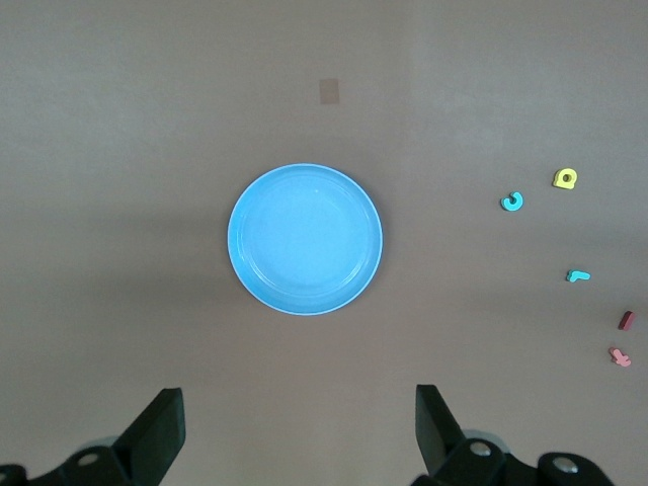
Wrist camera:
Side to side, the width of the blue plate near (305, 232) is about 19.7 centimetres.
